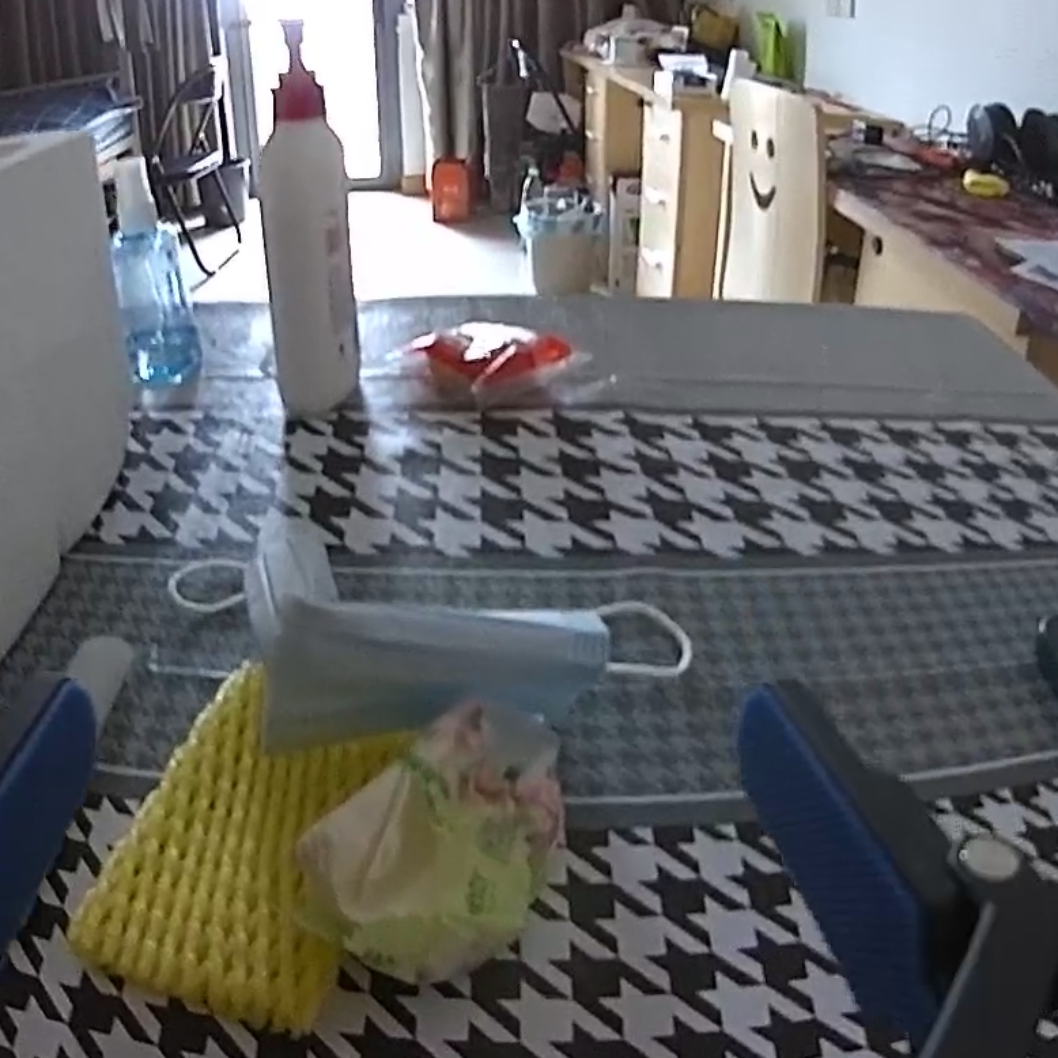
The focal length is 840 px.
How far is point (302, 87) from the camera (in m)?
0.35
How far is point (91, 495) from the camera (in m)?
0.33
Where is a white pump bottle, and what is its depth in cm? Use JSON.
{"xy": [308, 246], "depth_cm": 37.3}
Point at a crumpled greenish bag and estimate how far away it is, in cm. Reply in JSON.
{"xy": [434, 851], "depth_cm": 17.3}
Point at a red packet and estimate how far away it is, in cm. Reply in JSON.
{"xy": [495, 355], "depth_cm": 41.4}
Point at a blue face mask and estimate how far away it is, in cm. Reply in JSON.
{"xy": [427, 661], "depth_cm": 20.3}
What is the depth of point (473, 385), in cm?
40.2
